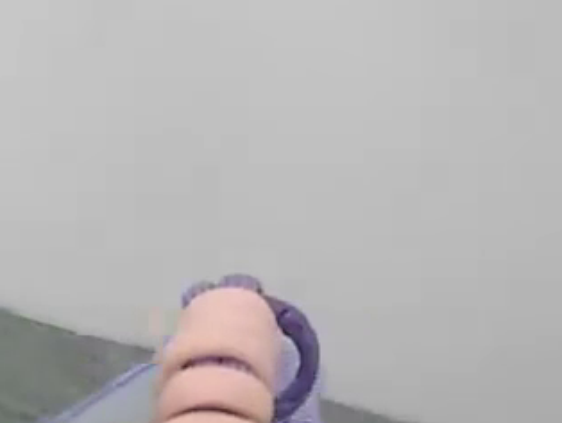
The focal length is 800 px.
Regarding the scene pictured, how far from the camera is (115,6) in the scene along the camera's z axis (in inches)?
16.98

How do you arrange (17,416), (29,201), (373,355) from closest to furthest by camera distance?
(17,416)
(29,201)
(373,355)

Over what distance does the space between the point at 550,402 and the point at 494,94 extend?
23.7 centimetres

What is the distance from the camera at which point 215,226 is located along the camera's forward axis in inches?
19.26

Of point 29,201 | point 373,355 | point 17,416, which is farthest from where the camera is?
point 373,355

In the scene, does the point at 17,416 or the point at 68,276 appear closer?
the point at 17,416

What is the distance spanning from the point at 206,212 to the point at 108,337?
101 mm

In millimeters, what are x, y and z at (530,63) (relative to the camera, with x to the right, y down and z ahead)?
(145, -85, 481)

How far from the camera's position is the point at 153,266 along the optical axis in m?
0.492

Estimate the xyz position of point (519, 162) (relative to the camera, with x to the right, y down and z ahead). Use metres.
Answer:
(0.147, -0.030, 0.505)

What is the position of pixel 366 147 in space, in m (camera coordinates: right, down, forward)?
(0.051, -0.038, 0.486)

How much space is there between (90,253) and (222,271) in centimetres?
8.1

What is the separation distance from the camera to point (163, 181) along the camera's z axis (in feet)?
1.552

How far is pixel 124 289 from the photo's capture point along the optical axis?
0.495 metres

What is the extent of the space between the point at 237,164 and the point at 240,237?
1.87 inches

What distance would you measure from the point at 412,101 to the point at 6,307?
273 mm

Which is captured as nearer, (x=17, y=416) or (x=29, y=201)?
(x=17, y=416)

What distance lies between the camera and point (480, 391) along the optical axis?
0.567m

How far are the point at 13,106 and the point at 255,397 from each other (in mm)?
370

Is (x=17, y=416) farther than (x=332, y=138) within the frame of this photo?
No

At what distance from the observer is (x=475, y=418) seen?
57.4cm

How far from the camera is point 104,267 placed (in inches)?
19.18

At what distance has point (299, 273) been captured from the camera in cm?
51.1
